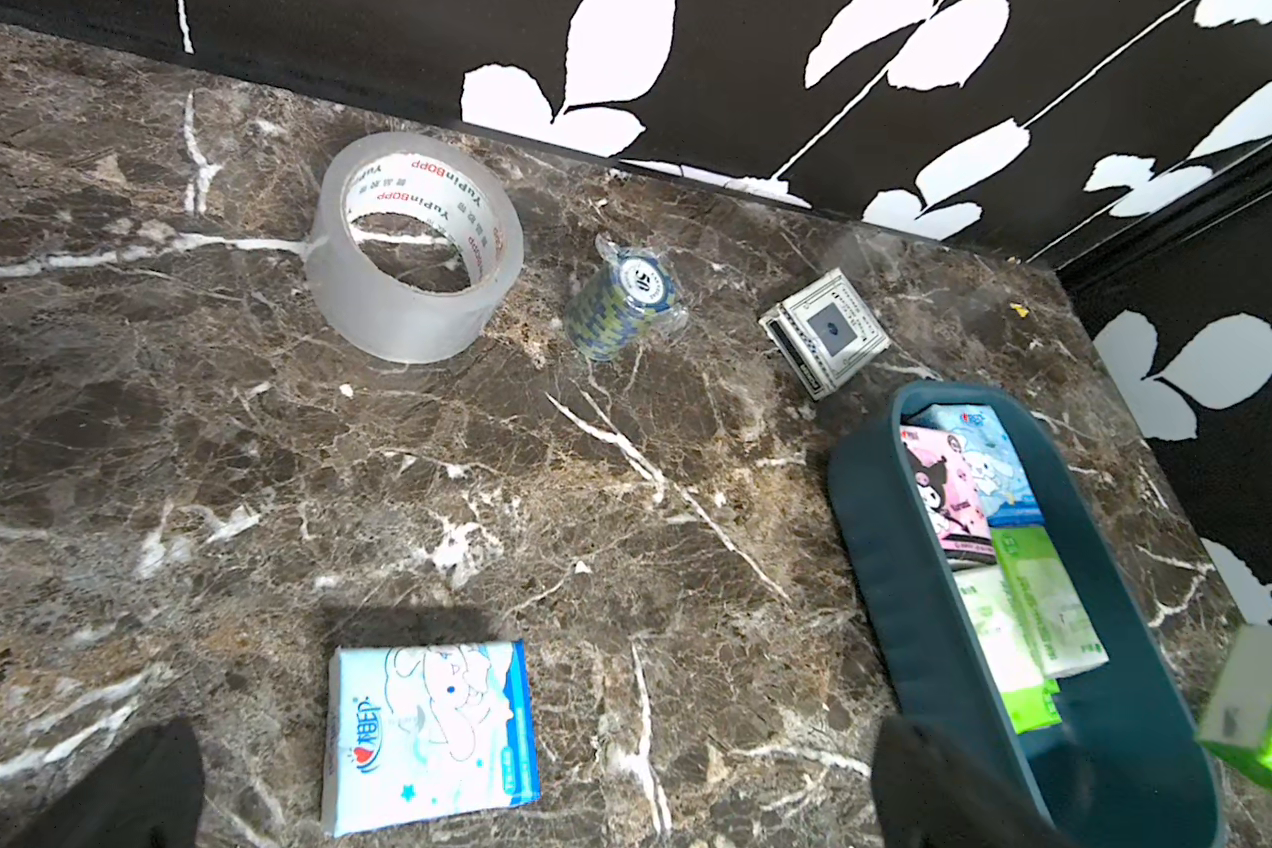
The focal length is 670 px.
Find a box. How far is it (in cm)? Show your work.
Location: (429, 710)
Endpoints: (327, 743), (532, 726)
Span in pixels = √((532 - 327)² + (743 - 726)²) = 206 px
True span ≈ 7.3 cm
Distance = focal length × true span / span in pixels = 670 × 7.3 / 206 = 23.7 cm
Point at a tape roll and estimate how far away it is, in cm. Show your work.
Location: (396, 173)
Endpoints: (353, 343), (462, 153)
Span in pixels = √((462 - 353)² + (343 - 153)²) = 219 px
True span ≈ 10.7 cm
Distance = focal length × true span / span in pixels = 670 × 10.7 / 219 = 32.7 cm
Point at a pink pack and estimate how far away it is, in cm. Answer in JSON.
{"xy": [942, 477], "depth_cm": 38.0}
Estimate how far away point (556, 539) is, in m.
0.324
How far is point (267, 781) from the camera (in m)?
0.233
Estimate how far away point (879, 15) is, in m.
0.443
